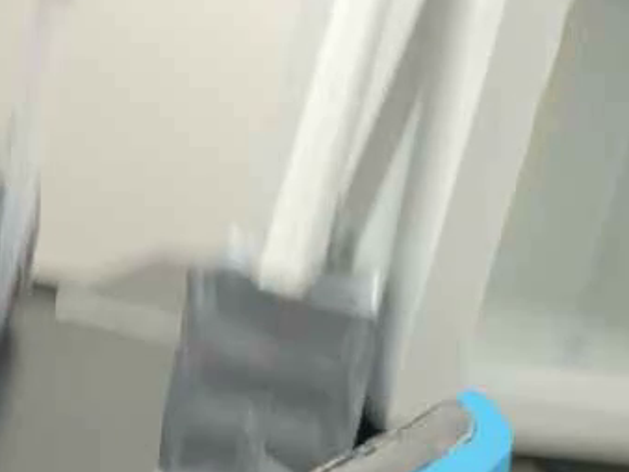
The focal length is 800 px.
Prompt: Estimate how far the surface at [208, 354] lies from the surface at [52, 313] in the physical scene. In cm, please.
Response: 26.6 cm.

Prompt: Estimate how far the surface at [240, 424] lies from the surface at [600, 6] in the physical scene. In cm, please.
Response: 48.1 cm.

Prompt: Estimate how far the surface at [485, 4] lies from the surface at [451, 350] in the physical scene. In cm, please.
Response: 16.4 cm.

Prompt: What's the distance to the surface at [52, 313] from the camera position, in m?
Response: 0.598 m.

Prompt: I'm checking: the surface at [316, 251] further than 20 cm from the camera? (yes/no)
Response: Yes.

